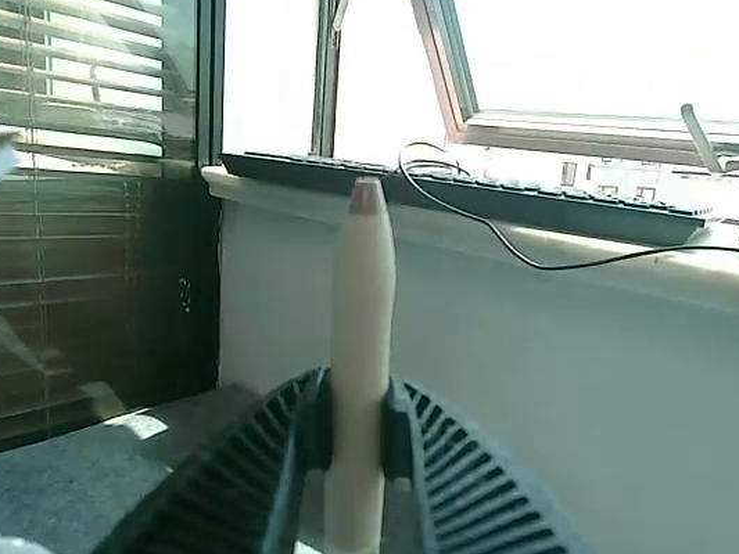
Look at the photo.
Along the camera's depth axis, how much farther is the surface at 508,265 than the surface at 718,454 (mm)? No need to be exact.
74
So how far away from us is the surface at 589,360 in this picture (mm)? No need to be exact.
446
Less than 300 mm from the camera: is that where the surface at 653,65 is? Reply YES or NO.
NO
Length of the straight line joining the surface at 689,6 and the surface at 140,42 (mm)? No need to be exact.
582
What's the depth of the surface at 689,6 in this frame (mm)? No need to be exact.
669
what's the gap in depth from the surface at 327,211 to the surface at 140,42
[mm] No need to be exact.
83
